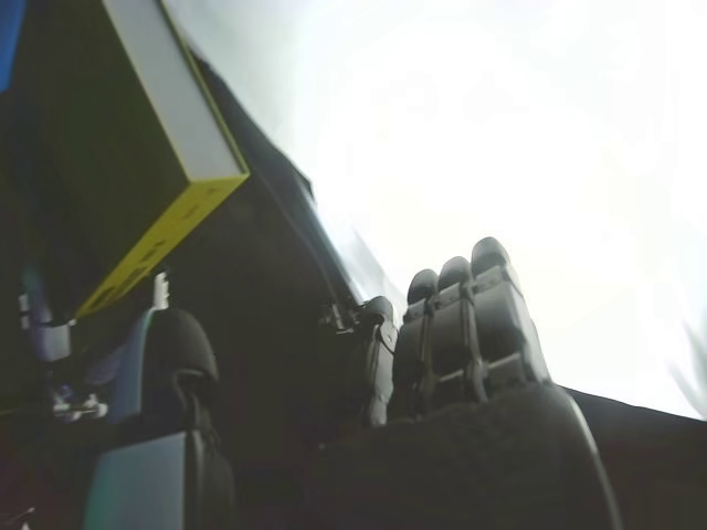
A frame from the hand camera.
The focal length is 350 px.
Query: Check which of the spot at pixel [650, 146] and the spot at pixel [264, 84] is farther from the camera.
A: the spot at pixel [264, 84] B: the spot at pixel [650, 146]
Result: A
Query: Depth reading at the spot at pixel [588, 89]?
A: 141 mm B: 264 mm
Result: B
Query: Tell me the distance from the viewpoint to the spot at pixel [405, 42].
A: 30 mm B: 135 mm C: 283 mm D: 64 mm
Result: C
